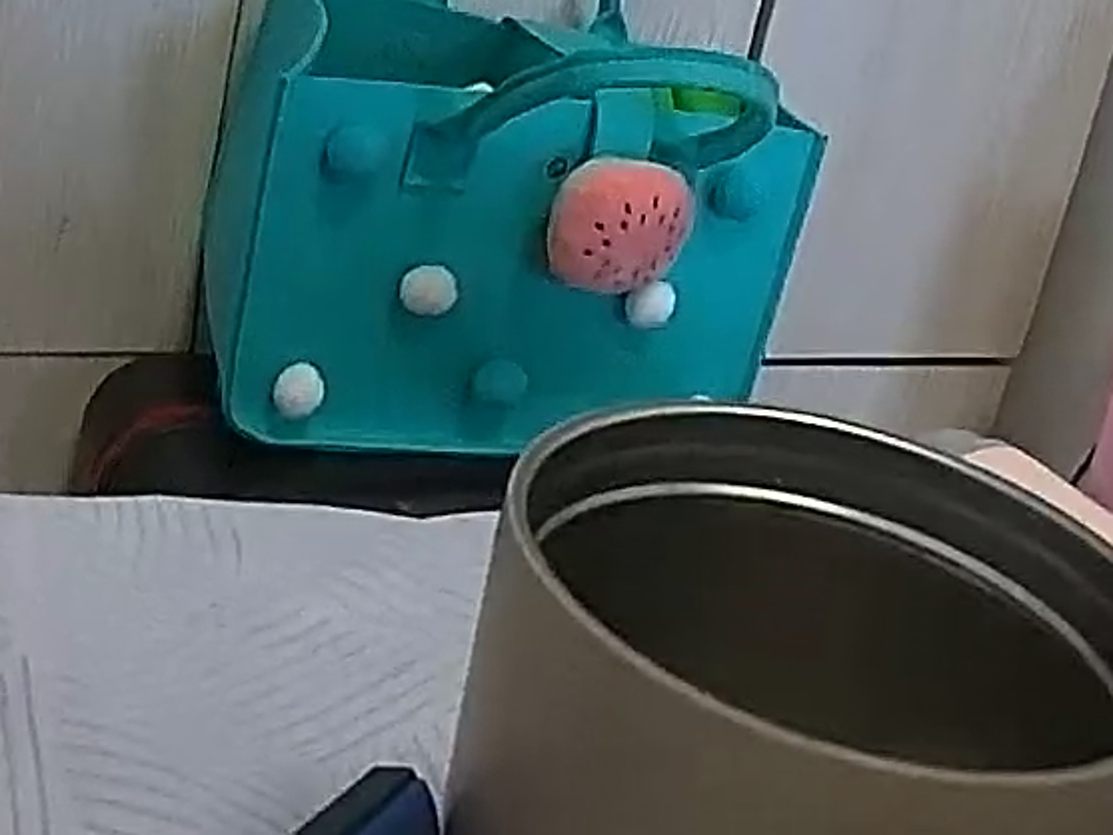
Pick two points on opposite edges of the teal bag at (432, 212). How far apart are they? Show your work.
Real size ≈ 26.3 cm
Edge pixels: (216, 357), (680, 48)
Apparent size = √((680 − 216)² + (357 − 48)²) = 557 px
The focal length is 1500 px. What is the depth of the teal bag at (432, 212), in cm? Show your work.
Depth = focal length × real size / apparent size = 1500 × 26.3 / 557 = 70.8 cm
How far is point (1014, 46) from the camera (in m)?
1.111
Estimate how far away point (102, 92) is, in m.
0.742
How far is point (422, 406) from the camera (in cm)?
73.9
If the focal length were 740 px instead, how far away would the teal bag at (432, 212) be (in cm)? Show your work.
Depth = focal length × real size / apparent size = 740 × 26.3 / 557 = 34.9 cm
